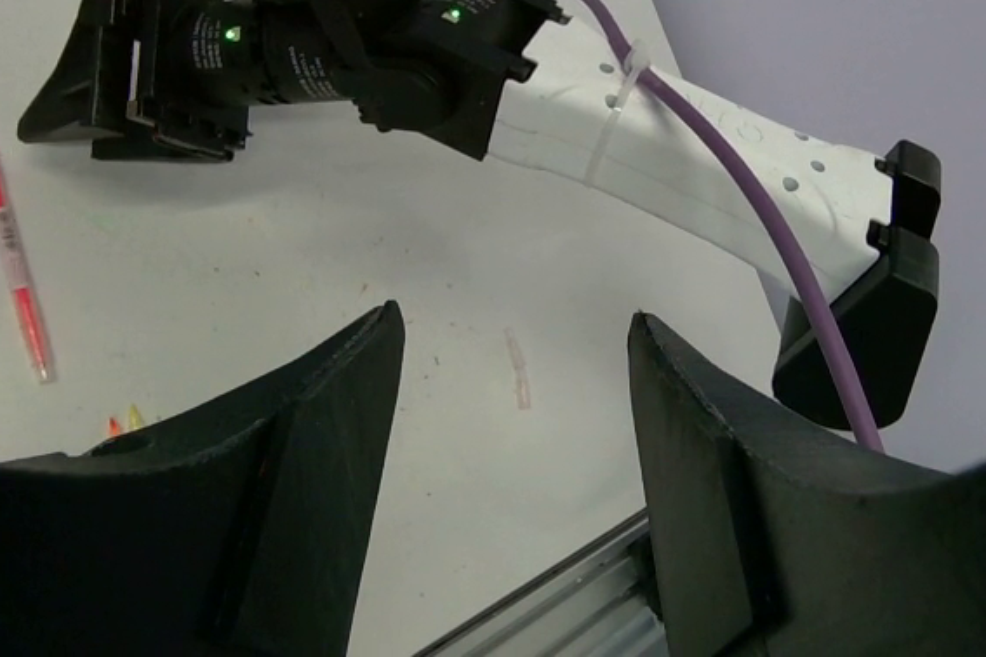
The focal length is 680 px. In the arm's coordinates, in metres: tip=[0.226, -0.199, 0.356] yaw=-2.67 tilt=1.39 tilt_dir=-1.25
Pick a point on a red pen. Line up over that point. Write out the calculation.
Red pen: pixel (19, 291)
Where the gripper would land: (167, 475)
Offset right in the picture ≈ -0.099 m
Offset up in the picture ≈ 0.090 m
Picture right, in the arm's axes = (cos(yaw), sin(yaw)) = (cos(-2.67), sin(-2.67)) = (-0.891, -0.454)
Picture up, in the arm's axes = (-sin(yaw), cos(yaw)) = (0.454, -0.891)
Move = offset right * picture right + offset up * picture up = -0.099 * (-0.891, -0.454) + 0.090 * (0.454, -0.891) = (0.129, -0.035) m
Goal = tip + move = (0.226, -0.199) + (0.129, -0.035) = (0.355, -0.234) m
Distance to move = sqrt(0.129^2 + (-0.035)^2) = 0.134 m
Already lined up (within 0.02 m)? 0.134 >= 0.02, so no
